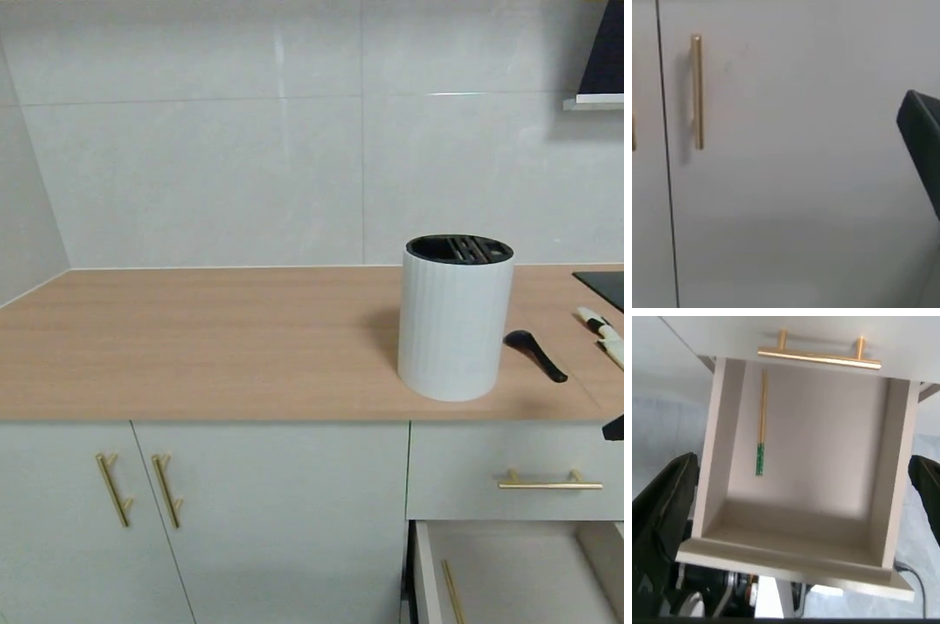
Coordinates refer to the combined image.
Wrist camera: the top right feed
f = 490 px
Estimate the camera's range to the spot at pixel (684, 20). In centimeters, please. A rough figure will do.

Around 48 cm.

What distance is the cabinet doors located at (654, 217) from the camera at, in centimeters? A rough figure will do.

Somewhere near 66 cm.

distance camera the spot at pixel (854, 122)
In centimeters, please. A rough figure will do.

It's 61 cm away.

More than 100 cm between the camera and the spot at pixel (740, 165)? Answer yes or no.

no

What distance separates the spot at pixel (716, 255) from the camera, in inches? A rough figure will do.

Around 29 in.

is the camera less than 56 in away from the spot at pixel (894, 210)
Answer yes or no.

yes

